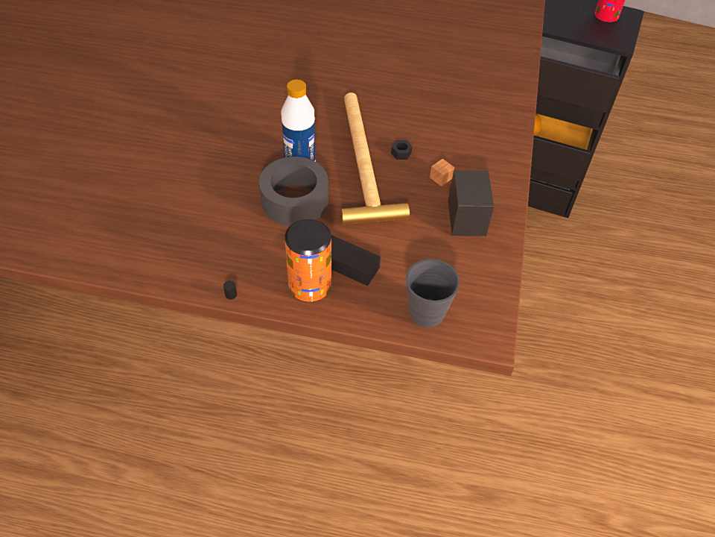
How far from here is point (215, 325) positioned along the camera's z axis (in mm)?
2060

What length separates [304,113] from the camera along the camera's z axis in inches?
45.41

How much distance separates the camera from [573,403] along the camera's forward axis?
194.2 centimetres

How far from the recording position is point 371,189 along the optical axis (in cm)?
120.0

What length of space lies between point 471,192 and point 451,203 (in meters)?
0.054

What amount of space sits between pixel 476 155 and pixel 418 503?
0.913 m

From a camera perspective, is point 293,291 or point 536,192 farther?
point 536,192

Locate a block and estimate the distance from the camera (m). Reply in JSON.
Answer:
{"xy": [470, 203], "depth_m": 1.123}

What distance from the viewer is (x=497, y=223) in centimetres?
119.7

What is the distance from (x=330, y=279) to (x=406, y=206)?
19.7 cm

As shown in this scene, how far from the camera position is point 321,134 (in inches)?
51.79

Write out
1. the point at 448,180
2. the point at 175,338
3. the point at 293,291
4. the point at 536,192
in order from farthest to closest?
1. the point at 536,192
2. the point at 175,338
3. the point at 448,180
4. the point at 293,291

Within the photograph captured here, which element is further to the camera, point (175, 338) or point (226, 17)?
point (175, 338)

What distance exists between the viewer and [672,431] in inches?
74.83

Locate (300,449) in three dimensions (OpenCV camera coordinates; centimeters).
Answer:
(-14.6, 46.3, 184.0)

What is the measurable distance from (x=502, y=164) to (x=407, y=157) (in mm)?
170

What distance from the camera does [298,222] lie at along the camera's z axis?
1.024m

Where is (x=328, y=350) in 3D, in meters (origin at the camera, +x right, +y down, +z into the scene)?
(-0.083, 0.232, 2.020)
